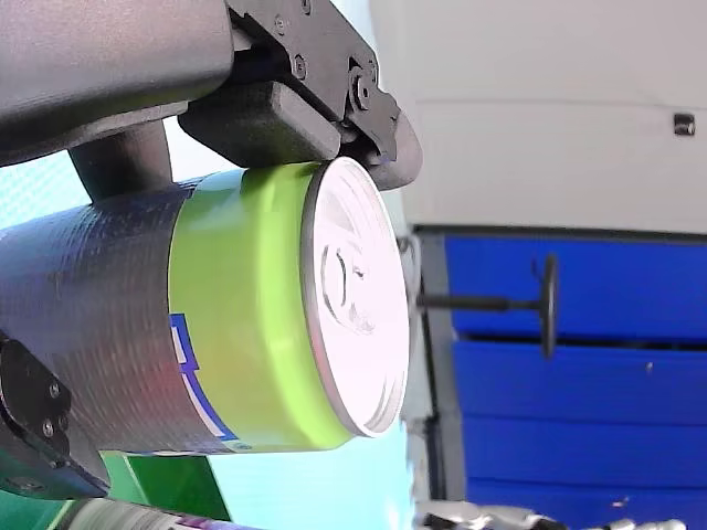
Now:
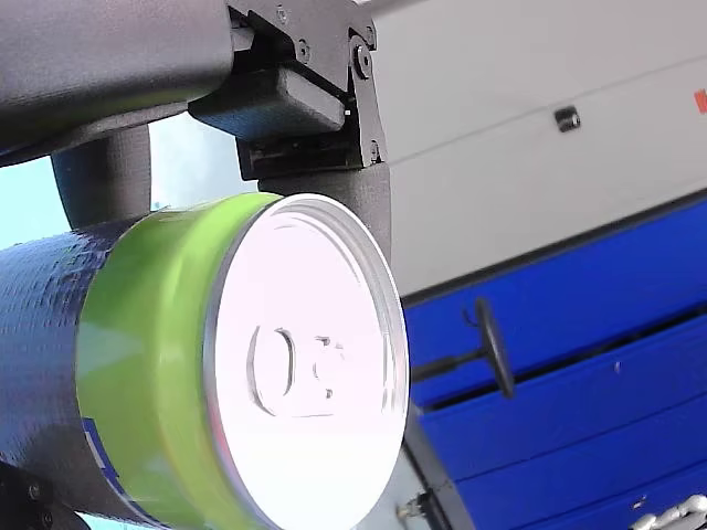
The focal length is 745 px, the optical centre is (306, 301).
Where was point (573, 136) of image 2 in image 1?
[686, 142]
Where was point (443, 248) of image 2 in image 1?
[533, 194]
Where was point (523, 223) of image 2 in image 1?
[613, 200]
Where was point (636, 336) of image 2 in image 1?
[677, 347]
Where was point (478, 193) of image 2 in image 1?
[583, 157]
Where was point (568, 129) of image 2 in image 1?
[682, 134]
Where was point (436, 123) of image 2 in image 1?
[567, 79]
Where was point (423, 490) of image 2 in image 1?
[431, 412]
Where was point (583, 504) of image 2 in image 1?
[572, 483]
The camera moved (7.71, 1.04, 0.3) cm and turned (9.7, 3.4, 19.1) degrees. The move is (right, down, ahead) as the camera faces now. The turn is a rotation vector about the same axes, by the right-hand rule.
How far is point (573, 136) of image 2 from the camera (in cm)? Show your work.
Match in image 1: (686, 142)
Lens distortion: too large to triangulate
Depth by eye: about 227.6 cm
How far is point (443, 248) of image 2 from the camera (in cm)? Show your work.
Match in image 1: (533, 194)
Lens distortion: too large to triangulate
Depth by eye: about 254.5 cm
